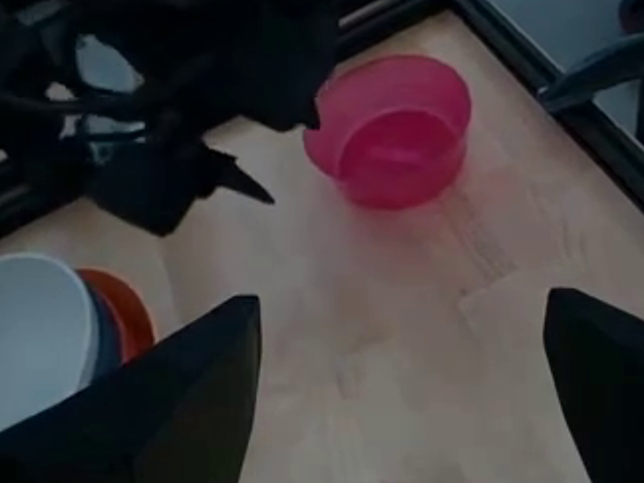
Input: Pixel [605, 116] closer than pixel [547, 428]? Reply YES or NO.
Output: NO
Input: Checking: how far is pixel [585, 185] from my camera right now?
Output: About 405 mm.
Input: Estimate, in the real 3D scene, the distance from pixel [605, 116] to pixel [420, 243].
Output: Around 148 mm.
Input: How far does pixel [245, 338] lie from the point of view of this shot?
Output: I'd estimate 91 mm.
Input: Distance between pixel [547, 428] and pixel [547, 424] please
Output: Best guess: 2 mm.
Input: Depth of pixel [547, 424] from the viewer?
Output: I'd estimate 341 mm.
